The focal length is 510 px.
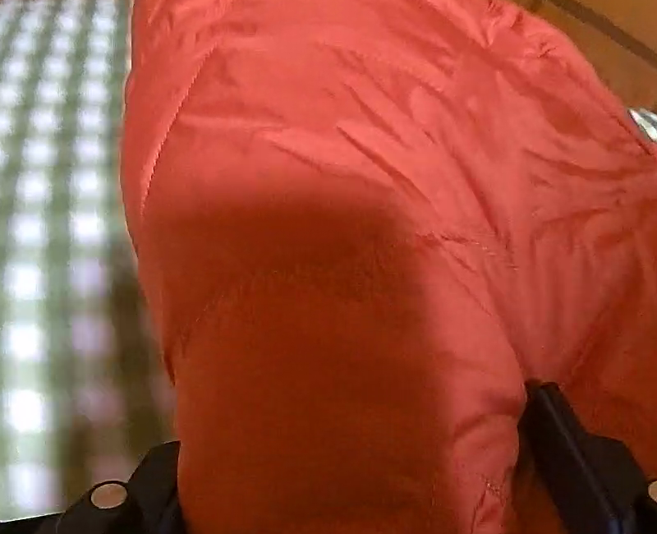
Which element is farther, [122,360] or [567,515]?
[122,360]

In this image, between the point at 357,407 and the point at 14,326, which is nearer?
the point at 357,407

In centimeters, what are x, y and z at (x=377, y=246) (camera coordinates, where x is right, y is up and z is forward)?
(0.9, 0.4, 9.3)

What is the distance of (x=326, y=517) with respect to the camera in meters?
0.072

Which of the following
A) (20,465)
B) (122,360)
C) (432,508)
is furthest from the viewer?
(122,360)

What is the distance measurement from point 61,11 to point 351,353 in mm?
393

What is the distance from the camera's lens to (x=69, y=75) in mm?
278

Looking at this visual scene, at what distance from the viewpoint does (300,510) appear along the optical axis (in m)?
0.073

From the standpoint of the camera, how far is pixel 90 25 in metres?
0.325

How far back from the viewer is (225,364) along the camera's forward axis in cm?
8.6

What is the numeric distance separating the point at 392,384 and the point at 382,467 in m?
0.014

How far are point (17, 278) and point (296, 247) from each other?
15.3cm

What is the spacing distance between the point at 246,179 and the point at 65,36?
313mm

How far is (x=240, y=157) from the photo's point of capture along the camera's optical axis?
100mm

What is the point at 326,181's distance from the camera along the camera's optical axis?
0.320 feet

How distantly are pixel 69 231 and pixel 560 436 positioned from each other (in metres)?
0.207

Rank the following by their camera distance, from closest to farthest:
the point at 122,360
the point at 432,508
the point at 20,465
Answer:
the point at 432,508, the point at 20,465, the point at 122,360

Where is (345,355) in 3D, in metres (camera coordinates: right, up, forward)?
(0.003, -0.015, 0.083)

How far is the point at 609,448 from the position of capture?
7.9cm

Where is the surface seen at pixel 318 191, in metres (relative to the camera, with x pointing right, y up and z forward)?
(-0.002, 0.014, 0.096)

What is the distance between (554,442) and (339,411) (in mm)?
44

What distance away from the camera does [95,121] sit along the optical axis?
26.0 cm

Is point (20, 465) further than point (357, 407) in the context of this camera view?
Yes
